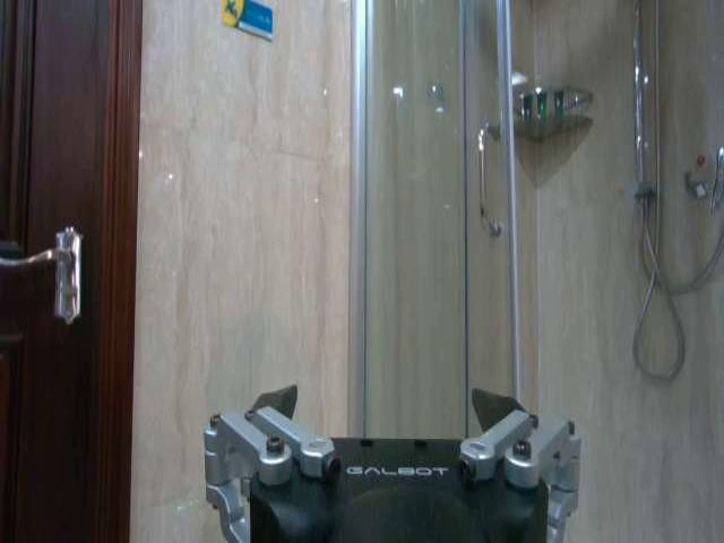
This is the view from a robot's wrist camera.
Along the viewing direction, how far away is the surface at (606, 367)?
approx. 125.0 cm

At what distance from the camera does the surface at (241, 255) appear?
approx. 86.7 cm

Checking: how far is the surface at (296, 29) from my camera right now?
approx. 96.0 cm

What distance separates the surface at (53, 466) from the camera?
approx. 76.3 cm

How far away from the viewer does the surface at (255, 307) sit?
approx. 88.0 cm

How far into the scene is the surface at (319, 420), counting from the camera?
approx. 95.4 cm

